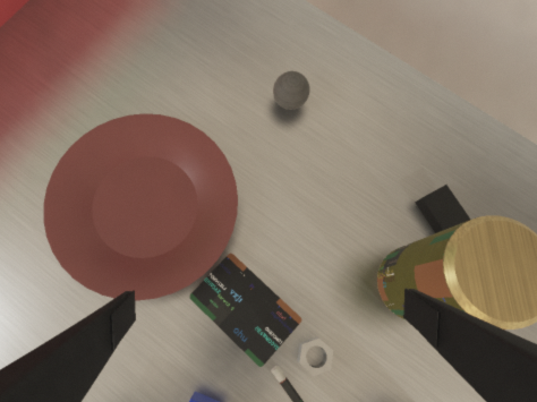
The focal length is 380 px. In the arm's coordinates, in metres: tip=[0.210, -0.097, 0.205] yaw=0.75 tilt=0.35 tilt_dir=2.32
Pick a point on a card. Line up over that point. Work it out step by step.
Card: at (246, 309)
Spot straight below the gripper: (255, 306)
Offset right in the image ≈ -0.007 m
Offset up in the image ≈ -0.003 m
Image right, in the arm's axes = (cos(yaw), sin(yaw)) = (cos(0.75), sin(0.75)) = (0.732, 0.682)
Image up, in the arm's axes = (-sin(yaw), cos(yaw)) = (-0.682, 0.732)
Move = offset right × image right + offset up × image up = -0.007 × (0.732, 0.682) + (-0.003) × (-0.682, 0.732) = (-0.003, -0.007) m
Goal = tip + move = (0.210, -0.097) + (-0.003, -0.007) = (0.207, -0.104) m
Distance to move = √((-0.003)² + (-0.007)²) = 0.008 m
Lined up before moving (within 0.02 m)? 0.008 < 0.02, so yes
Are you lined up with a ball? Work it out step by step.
Ball: at (291, 90)
Spot straight below the gripper: (255, 306)
Offset right in the image ≈ 0.034 m
Offset up in the image ≈ 0.190 m
Image right, in the arm's axes = (cos(yaw), sin(yaw)) = (cos(0.75), sin(0.75)) = (0.732, 0.682)
Image up, in the arm's axes = (-sin(yaw), cos(yaw)) = (-0.682, 0.732)
Move = offset right × image right + offset up × image up = 0.034 × (0.732, 0.682) + 0.190 × (-0.682, 0.732) = (-0.105, 0.162) m
Goal = tip + move = (0.210, -0.097) + (-0.105, 0.162) = (0.105, 0.065) m
Distance to move = √((-0.105)² + 0.162²) = 0.193 m
Lined up (within 0.02 m)? 0.193 ≥ 0.02, so no
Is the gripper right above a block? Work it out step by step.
Block: at (442, 210)
Spot straight below the gripper: (255, 306)
Offset right in the image ≈ 0.165 m
Offset up in the image ≈ 0.082 m
Image right, in the arm's axes = (cos(yaw), sin(yaw)) = (cos(0.75), sin(0.75)) = (0.732, 0.682)
Image up, in the arm's axes = (-sin(yaw), cos(yaw)) = (-0.682, 0.732)
Move = offset right × image right + offset up × image up = 0.165 × (0.732, 0.682) + 0.082 × (-0.682, 0.732) = (0.065, 0.173) m
Goal = tip + move = (0.210, -0.097) + (0.065, 0.173) = (0.275, 0.076) m
Distance to move = √(0.065² + 0.173²) = 0.185 m
Lined up (within 0.02 m)? 0.185 ≥ 0.02, so no
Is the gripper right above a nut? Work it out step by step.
Nut: at (325, 360)
Spot straight below the gripper: (255, 306)
Offset right in the image ≈ 0.057 m
Offset up in the image ≈ -0.043 m
Image right, in the arm's axes = (cos(yaw), sin(yaw)) = (cos(0.75), sin(0.75)) = (0.732, 0.682)
Image up, in the arm's axes = (-sin(yaw), cos(yaw)) = (-0.682, 0.732)
Move = offset right × image right + offset up × image up = 0.057 × (0.732, 0.682) + (-0.043) × (-0.682, 0.732) = (0.071, 0.007) m
Goal = tip + move = (0.210, -0.097) + (0.071, 0.007) = (0.281, -0.090) m
Distance to move = √(0.071² + 0.007²) = 0.071 m
Lined up (within 0.02 m)? 0.071 ≥ 0.02, so no
